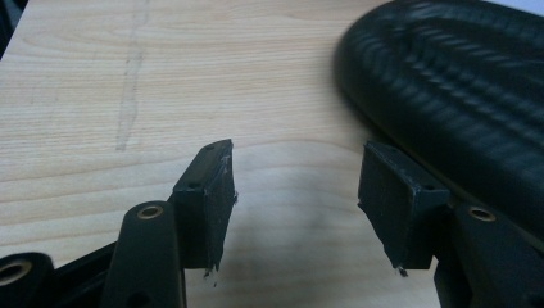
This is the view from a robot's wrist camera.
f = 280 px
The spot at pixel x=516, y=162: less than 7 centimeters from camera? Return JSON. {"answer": false}
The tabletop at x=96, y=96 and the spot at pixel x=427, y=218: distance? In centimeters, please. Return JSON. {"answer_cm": 17.8}
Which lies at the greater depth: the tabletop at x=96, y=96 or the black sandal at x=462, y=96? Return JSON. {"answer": "tabletop"}
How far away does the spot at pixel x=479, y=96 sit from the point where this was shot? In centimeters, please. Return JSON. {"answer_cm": 13.9}
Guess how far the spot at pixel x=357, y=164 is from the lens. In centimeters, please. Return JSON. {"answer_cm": 15.3}
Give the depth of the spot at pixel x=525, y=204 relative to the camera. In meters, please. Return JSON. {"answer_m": 0.109}
